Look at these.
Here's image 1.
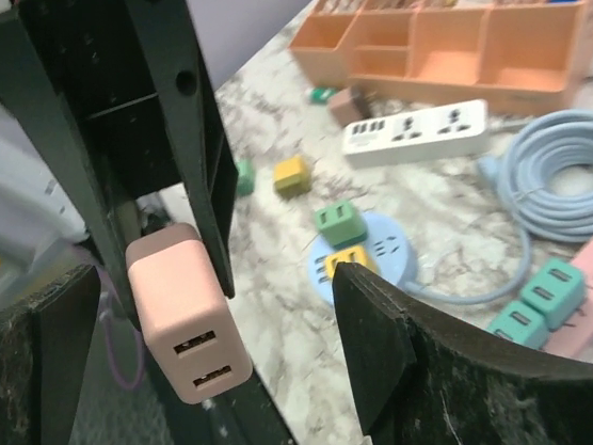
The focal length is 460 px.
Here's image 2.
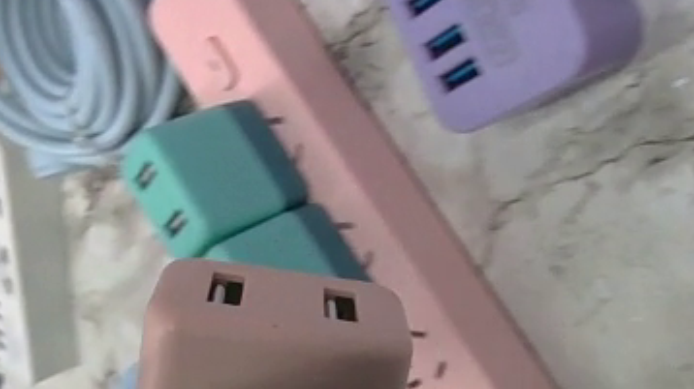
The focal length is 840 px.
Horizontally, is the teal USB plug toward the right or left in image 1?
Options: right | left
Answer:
right
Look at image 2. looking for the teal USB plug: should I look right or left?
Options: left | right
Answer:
left
